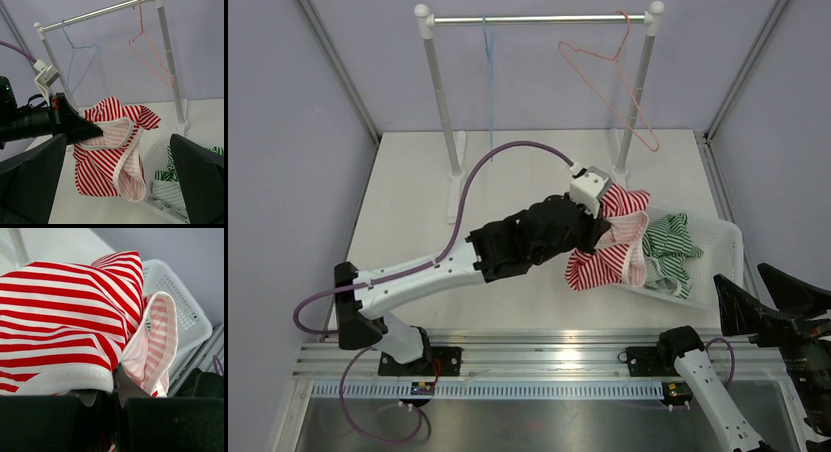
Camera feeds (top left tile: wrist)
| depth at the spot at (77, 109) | 95.8 cm. |
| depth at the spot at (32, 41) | 105.5 cm. |
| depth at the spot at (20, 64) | 106.9 cm. |
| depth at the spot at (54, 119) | 34.5 cm. |
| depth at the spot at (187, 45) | 77.4 cm. |
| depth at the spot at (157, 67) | 88.3 cm. |
